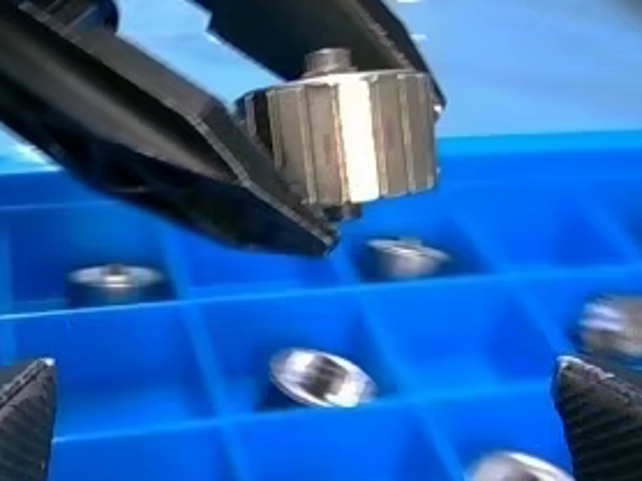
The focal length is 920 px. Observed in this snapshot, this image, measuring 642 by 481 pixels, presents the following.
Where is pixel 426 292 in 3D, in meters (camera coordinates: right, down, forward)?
(0.033, 0.017, 0.302)

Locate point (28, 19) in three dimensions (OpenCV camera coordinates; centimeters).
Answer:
(-4.8, -3.6, 14.6)

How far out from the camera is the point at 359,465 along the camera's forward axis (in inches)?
10.28

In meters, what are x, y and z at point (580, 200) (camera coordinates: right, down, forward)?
(0.098, -0.015, 0.364)

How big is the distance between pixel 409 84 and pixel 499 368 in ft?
0.58

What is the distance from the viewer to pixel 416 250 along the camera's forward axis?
1.076 feet

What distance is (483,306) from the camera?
31.1 cm

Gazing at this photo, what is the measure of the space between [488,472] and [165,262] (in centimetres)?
12.3

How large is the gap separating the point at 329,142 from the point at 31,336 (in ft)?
0.48

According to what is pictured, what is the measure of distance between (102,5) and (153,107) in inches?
2.21

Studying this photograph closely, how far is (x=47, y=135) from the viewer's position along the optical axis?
148mm

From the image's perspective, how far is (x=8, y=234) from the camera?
0.29 meters

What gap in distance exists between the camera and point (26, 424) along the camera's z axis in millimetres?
86

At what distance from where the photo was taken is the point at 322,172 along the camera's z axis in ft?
0.47

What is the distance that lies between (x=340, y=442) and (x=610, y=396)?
0.17 metres

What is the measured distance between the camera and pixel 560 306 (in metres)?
0.32

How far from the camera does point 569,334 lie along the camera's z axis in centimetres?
32.1
